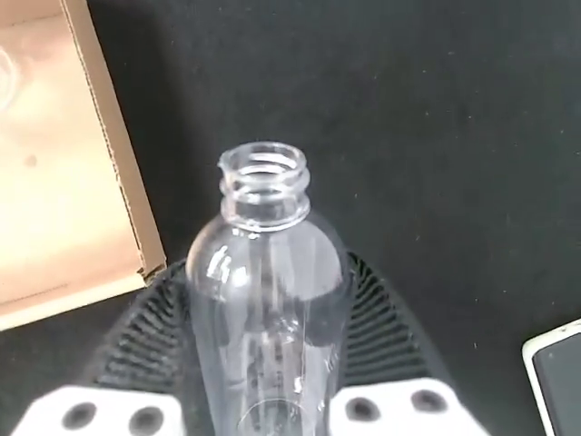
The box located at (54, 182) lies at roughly 216mm from the camera.
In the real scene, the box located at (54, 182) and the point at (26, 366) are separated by 100mm, point to point.
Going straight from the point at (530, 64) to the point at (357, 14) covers 105mm.
